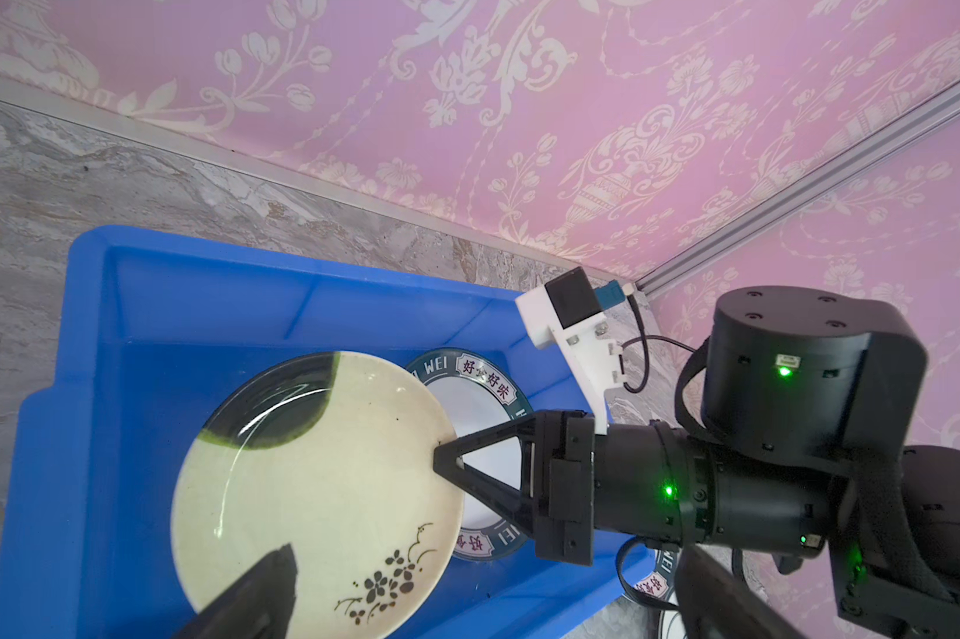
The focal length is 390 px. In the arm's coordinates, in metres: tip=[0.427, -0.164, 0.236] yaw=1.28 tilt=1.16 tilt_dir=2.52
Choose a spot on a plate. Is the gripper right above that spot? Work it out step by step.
Plate: at (309, 457)
Where the gripper would land: (264, 603)
Offset right in the image ≈ -0.007 m (measured parallel to the ground, though from here the point appears right of the landing spot)
Offset up in the image ≈ 0.066 m
Image right, in the arm's axes = (cos(yaw), sin(yaw)) = (cos(1.28), sin(1.28)) = (0.287, 0.958)
Image up, in the arm's axes = (-sin(yaw), cos(yaw)) = (-0.958, 0.287)
Move = offset right × image right + offset up × image up = -0.007 × (0.287, 0.958) + 0.066 × (-0.958, 0.287) = (-0.065, 0.012) m
New position = tip + move = (0.427, -0.164) + (-0.065, 0.012) = (0.362, -0.152) m
Length of the move = √((-0.065)² + 0.012²) = 0.066 m
Lined up (within 0.02 m)? 0.066 ≥ 0.02, so no
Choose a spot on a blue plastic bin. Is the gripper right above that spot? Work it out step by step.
Blue plastic bin: at (184, 314)
Where the gripper would land: (264, 603)
Offset right in the image ≈ -0.093 m
Offset up in the image ≈ 0.138 m
Image right, in the arm's axes = (cos(yaw), sin(yaw)) = (cos(1.28), sin(1.28)) = (0.287, 0.958)
Image up, in the arm's axes = (-sin(yaw), cos(yaw)) = (-0.958, 0.287)
Move = offset right × image right + offset up × image up = -0.093 × (0.287, 0.958) + 0.138 × (-0.958, 0.287) = (-0.159, -0.049) m
New position = tip + move = (0.427, -0.164) + (-0.159, -0.049) = (0.268, -0.213) m
Length of the move = √((-0.159)² + (-0.049)²) = 0.166 m
Lined up (within 0.02 m)? 0.166 ≥ 0.02, so no
